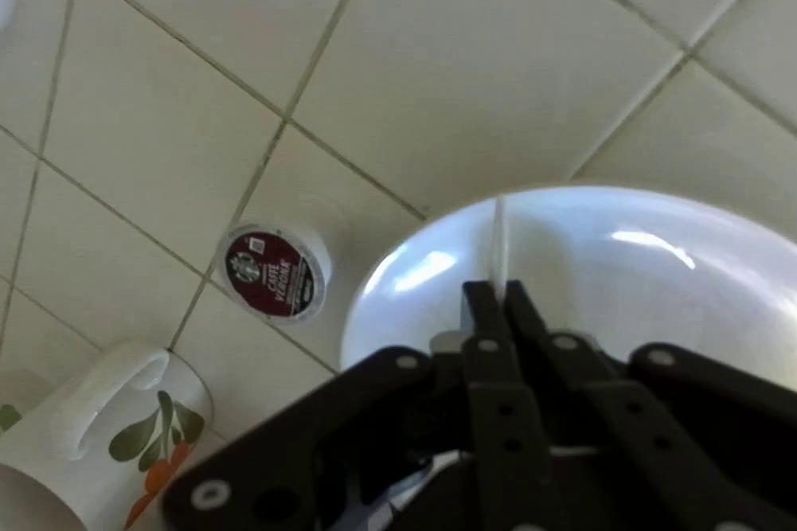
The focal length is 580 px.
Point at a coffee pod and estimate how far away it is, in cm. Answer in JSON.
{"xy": [280, 249], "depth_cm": 23.5}
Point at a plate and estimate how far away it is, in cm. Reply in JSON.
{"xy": [645, 267], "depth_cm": 22.2}
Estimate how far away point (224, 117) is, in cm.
27.1
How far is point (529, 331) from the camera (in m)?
0.14
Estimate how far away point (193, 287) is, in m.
0.33
